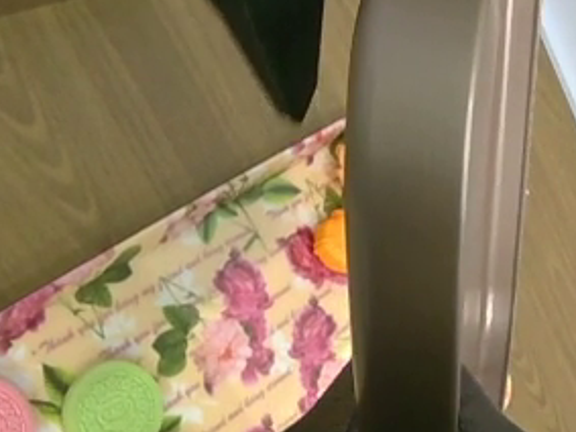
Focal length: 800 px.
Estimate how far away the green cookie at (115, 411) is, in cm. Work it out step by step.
Real size ≈ 4.4 cm
Endpoints: (62, 411), (161, 411)
Size in the image = 161 - 62 = 99 px
Depth = focal length × real size / size in the image = 800 × 4.4 / 99 = 35.6 cm
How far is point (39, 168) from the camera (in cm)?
35.8
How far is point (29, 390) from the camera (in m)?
0.34
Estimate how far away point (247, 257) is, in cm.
41.9
